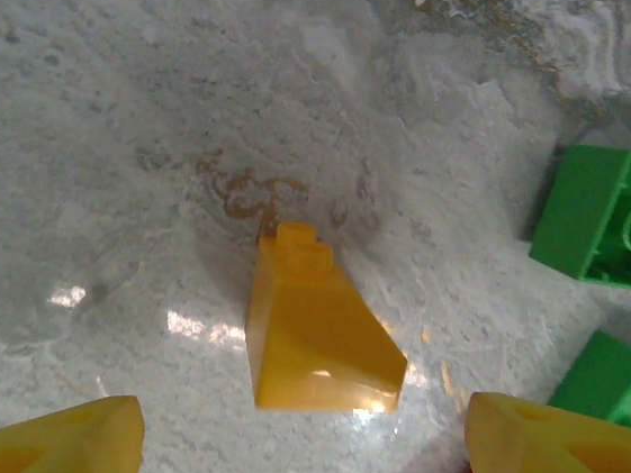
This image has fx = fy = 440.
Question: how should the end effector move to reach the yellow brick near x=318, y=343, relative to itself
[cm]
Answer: 0.3 centimeters right, 1.8 centimeters up and 0.2 centimeters forward

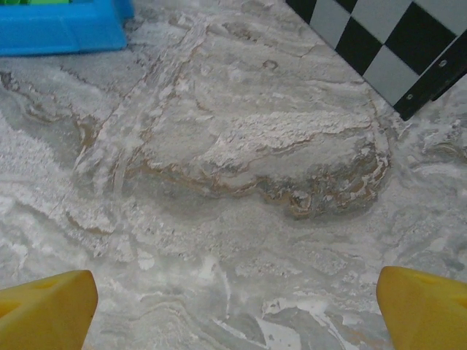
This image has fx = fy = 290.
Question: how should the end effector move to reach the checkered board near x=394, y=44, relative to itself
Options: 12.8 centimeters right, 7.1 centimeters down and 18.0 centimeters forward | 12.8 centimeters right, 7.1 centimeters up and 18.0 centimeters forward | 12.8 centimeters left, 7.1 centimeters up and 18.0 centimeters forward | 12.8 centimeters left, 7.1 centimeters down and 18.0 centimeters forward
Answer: 12.8 centimeters right, 7.1 centimeters up and 18.0 centimeters forward

